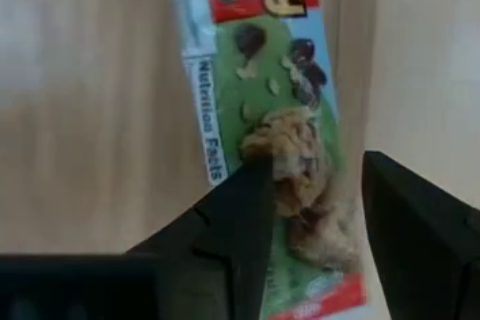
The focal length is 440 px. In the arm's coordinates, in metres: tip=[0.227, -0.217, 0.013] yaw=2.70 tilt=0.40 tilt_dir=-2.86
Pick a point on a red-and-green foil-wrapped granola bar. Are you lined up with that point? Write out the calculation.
Red-and-green foil-wrapped granola bar: pixel (256, 107)
Spot straight below the gripper: (321, 174)
Offset right in the picture ≈ -0.016 m
Offset up in the picture ≈ 0.018 m
Picture right, in the arm's axes = (cos(yaw), sin(yaw)) = (cos(2.70), sin(2.70)) = (-0.904, 0.427)
Picture up, in the arm's axes = (-sin(yaw), cos(yaw)) = (-0.427, -0.904)
Move = offset right × picture right + offset up × picture up = -0.016 × (-0.904, 0.427) + 0.018 × (-0.427, -0.904) = (0.007, -0.023) m
Goal = tip + move = (0.227, -0.217) + (0.007, -0.023) = (0.234, -0.240) m
Length of the move = √(0.007² + (-0.023)²) = 0.024 m
Lined up (within 0.02 m)? 0.024 ≥ 0.02, so no
